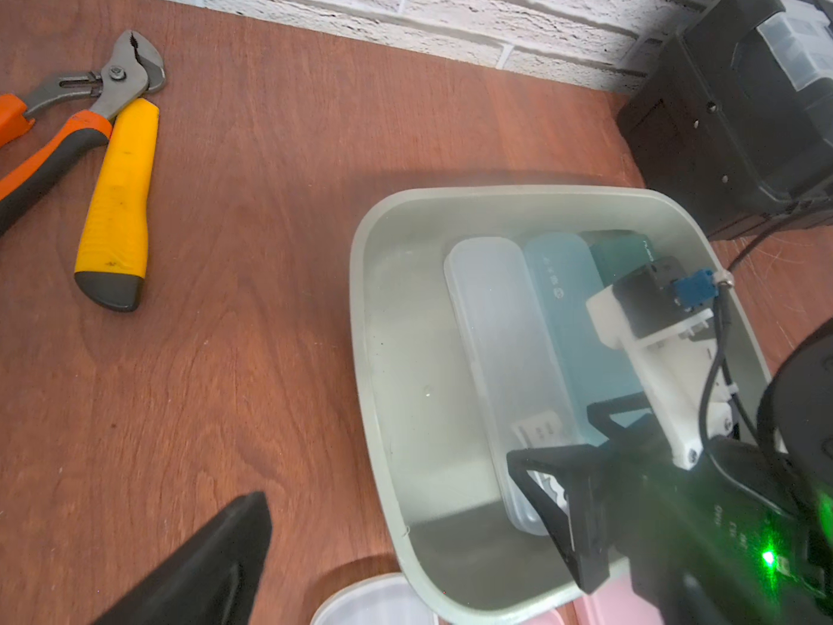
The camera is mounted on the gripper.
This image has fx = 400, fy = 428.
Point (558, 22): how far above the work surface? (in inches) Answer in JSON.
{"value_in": 2.2}

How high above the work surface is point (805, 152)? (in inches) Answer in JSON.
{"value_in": 5.9}

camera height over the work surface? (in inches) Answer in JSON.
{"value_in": 11.8}

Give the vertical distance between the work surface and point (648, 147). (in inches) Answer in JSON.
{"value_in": 1.1}

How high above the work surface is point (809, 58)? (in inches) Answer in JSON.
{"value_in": 7.2}

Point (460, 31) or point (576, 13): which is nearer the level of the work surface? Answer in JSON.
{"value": "point (460, 31)"}

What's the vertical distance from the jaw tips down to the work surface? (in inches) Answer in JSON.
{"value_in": 7.9}

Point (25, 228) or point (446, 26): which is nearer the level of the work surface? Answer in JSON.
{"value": "point (25, 228)"}

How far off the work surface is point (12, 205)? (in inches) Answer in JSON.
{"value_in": 0.6}

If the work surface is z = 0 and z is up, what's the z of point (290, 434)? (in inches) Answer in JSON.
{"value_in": 0.0}

